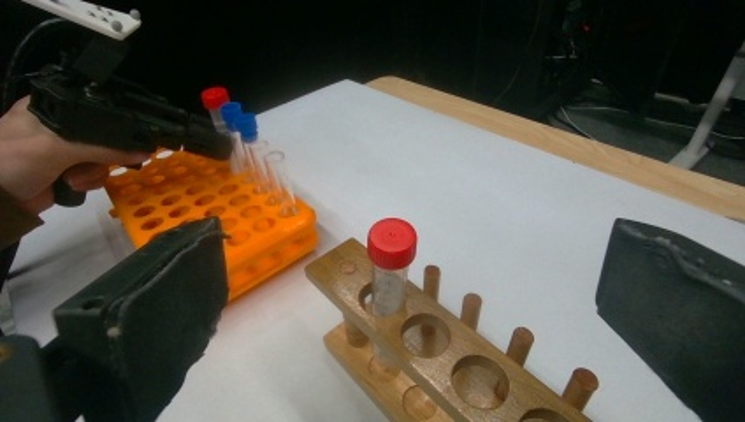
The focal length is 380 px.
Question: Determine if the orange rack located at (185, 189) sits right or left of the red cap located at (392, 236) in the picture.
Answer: left

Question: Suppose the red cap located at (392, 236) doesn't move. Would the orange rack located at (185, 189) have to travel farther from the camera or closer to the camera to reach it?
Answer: closer

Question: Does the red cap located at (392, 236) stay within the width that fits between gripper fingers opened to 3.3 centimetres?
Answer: yes

